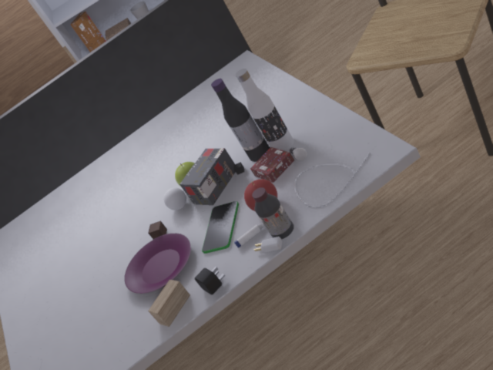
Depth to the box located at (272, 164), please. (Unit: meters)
1.61 meters

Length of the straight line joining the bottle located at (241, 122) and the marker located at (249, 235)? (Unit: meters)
0.30 meters

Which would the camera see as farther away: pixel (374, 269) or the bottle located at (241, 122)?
Pixel (374, 269)

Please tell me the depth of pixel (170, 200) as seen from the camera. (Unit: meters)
1.67 meters

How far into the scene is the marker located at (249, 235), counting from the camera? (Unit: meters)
1.48 meters

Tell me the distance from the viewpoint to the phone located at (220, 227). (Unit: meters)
1.56 meters

